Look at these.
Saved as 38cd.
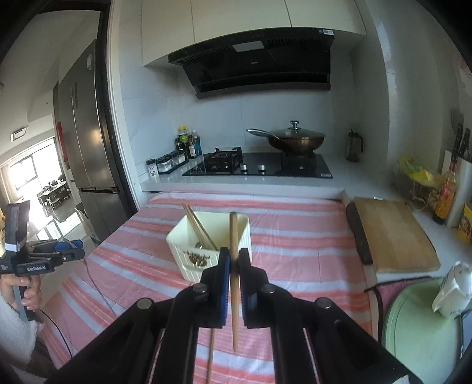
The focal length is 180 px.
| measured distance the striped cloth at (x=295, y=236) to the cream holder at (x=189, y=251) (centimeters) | 31.0 |
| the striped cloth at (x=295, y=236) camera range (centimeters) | 49.8 |
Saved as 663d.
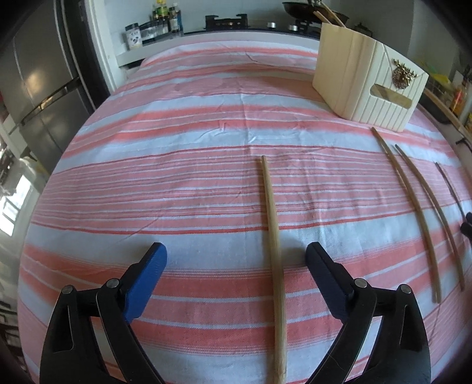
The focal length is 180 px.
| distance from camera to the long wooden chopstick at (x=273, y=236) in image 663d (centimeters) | 11.6 |
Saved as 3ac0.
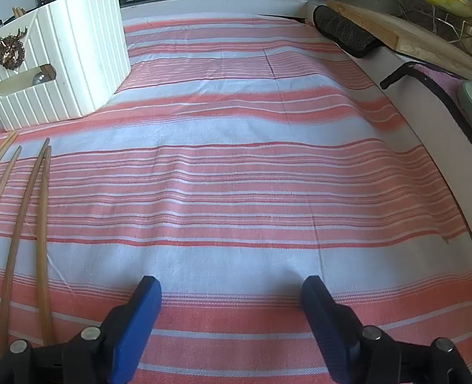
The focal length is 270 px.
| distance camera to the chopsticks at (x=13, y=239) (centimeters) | 13.0 |
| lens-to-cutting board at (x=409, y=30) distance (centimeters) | 25.6 |
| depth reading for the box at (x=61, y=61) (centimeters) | 18.0 |
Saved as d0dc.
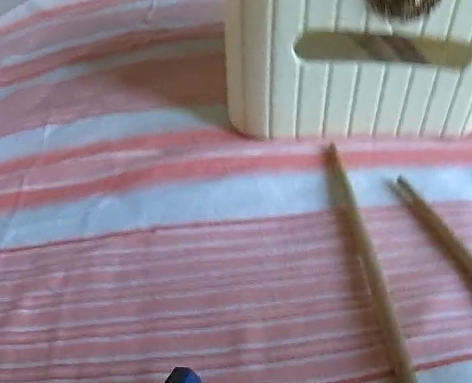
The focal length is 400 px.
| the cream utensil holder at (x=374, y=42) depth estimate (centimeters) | 18.4 |
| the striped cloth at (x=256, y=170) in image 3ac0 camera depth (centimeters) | 16.9 |
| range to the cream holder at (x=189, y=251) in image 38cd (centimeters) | 33.8 |
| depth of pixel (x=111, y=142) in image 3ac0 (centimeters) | 19.4 |
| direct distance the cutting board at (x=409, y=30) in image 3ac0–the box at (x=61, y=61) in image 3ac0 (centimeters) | 40.7 |
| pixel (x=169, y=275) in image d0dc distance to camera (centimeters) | 16.3 |
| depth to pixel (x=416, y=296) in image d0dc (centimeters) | 14.3 |
